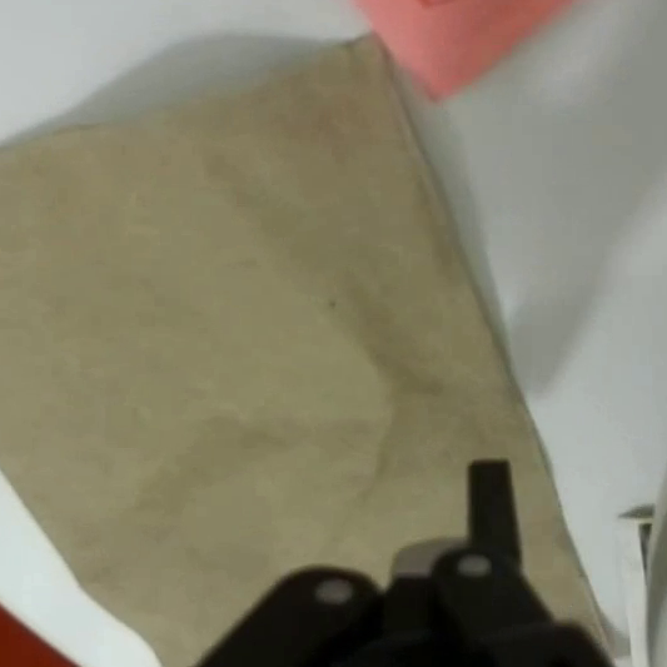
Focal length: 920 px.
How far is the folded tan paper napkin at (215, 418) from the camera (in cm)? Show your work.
Real size ~ 10.2 cm
Endpoints: (19, 494), (487, 313)
Apparent size = sqrt((487 - 19)**2 + (494 - 313)**2) = 502 px
Depth = focal length * real size / apparent size = 920 * 10.2 / 502 = 18.7 cm
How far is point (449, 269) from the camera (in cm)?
16.8
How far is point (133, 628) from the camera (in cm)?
21.0
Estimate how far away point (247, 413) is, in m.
0.184
